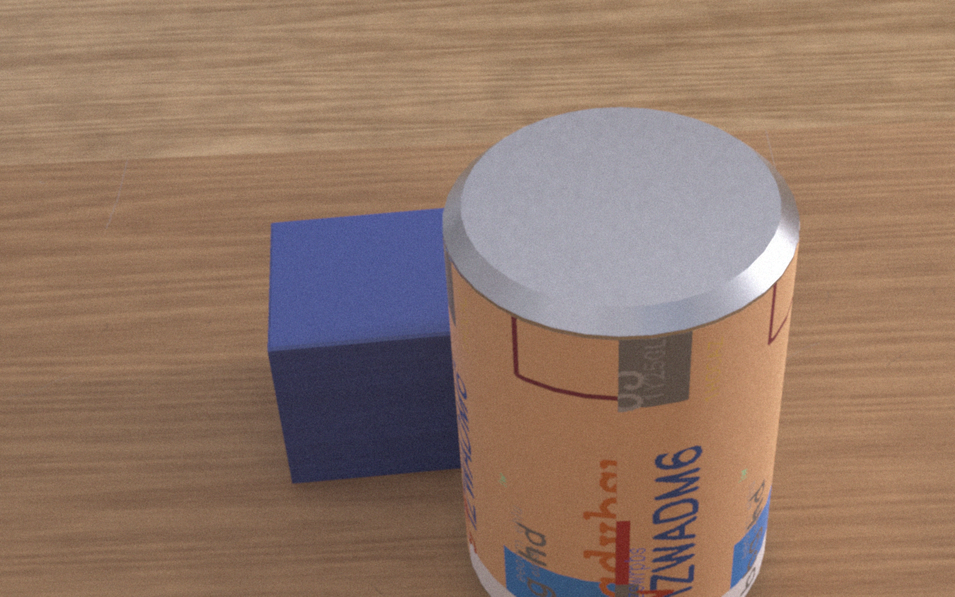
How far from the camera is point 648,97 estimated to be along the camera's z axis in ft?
5.660

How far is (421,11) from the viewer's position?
1877mm

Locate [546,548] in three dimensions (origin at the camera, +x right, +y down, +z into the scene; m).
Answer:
(0.015, 0.056, 0.355)

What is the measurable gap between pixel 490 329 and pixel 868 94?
4.812 ft

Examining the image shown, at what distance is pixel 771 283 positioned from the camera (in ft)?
1.034

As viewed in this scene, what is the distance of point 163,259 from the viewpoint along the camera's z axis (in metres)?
0.496

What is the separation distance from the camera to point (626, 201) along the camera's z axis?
330 millimetres

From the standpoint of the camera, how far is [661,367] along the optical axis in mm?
312

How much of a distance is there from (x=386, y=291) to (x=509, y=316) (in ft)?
0.311

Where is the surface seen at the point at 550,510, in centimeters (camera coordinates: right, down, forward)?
(1.6, 4.6, 34.6)

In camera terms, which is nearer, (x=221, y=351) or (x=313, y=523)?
(x=313, y=523)

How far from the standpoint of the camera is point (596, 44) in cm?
180.7

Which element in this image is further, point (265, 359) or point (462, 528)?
point (265, 359)

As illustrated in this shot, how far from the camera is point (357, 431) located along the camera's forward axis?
412 mm

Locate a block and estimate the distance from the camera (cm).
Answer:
(362, 345), 39.2 cm

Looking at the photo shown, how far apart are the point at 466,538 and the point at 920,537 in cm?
11.4

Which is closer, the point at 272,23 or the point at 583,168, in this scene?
the point at 583,168

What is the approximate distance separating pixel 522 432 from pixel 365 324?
75mm
